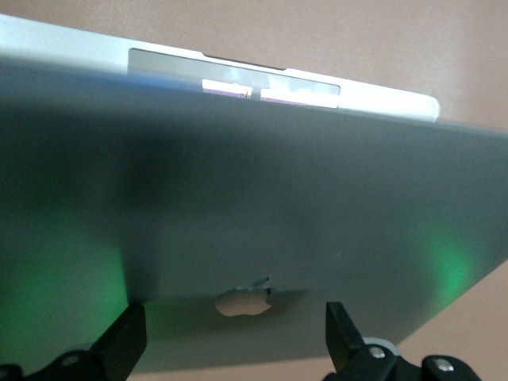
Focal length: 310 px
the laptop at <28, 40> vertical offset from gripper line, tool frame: up: 141mm
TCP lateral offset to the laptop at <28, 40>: left: 106mm
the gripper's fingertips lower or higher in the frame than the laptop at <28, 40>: lower
